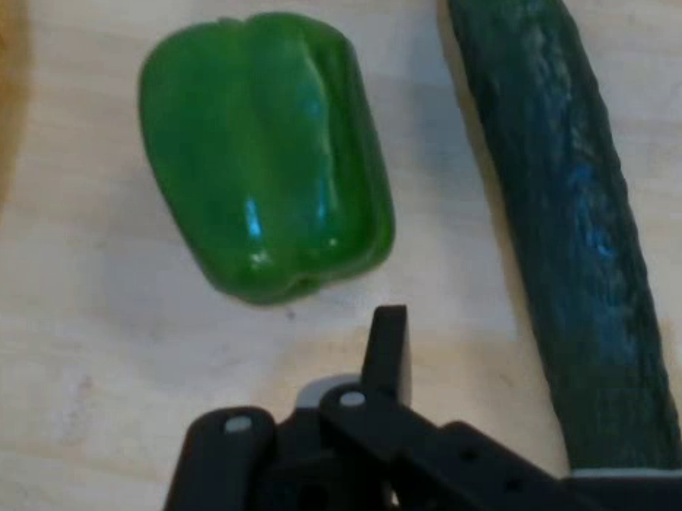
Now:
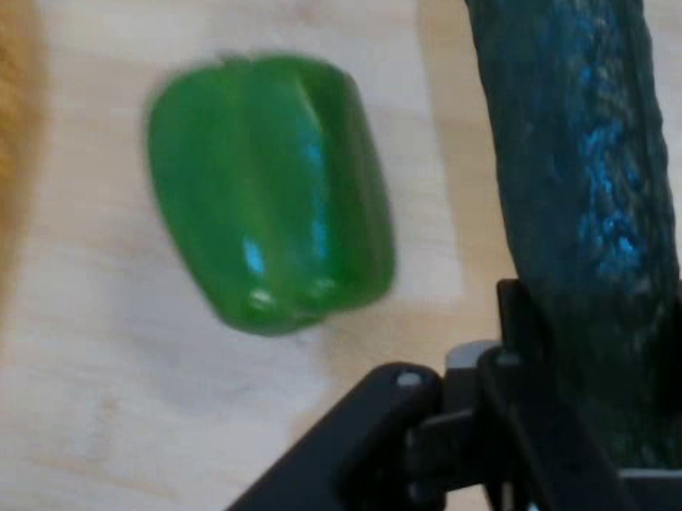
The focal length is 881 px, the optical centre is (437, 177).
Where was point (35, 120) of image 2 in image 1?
[17, 96]
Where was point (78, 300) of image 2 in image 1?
[58, 279]
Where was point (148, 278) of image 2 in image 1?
[133, 255]
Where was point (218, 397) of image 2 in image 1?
[206, 377]
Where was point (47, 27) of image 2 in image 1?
[32, 2]
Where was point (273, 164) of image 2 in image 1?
[275, 117]
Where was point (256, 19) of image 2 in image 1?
out of view
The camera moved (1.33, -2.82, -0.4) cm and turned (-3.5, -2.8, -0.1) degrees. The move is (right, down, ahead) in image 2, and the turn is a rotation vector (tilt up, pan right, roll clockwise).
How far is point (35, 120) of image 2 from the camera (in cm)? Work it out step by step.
Same point in image 1: (17, 96)
Lens distortion: small
Corrected for the turn = (17, 96) rotated by (3.5, 2.8, 0.1) degrees = (66, 43)
Disparity in y = 43 − 120 = -77 px
Pixels from centre = 43 − 177 = -134 px
Depth = (focal length × move down − pixels from centre × move ahead) / disparity = (881 × (-2.82) − (-134) × (-0.4)) / (-77) = (-2484.42 − 53.6) / (-77) = -2538.02 / (-77) = 33.0 cm
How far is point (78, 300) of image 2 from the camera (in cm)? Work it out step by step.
Same point in image 1: (58, 279)
Lens distortion: small
Corrected for the turn = (58, 279) rotated by (3.5, 2.8, 0.1) degrees = (110, 223)
Disparity in y = 223 − 300 = -77 px
Pixels from centre = 223 − 177 = 46 px
Depth = (focal length × move down − pixels from centre × move ahead) / disparity = (881 × (-2.82) − 46 × (-0.4)) / (-77) = (-2484.42 − (-18.4)) / (-77) = -2466.02 / (-77) = 32.0 cm
